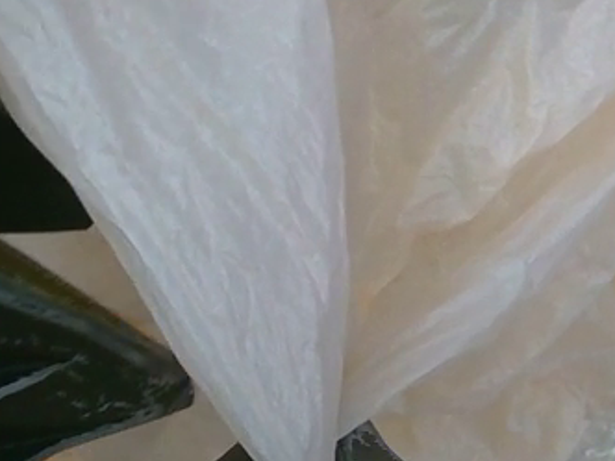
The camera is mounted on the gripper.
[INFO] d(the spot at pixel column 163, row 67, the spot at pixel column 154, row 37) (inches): 0.2
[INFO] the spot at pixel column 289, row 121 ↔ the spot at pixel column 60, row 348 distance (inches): 2.2
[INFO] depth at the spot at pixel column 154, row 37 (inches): 5.1
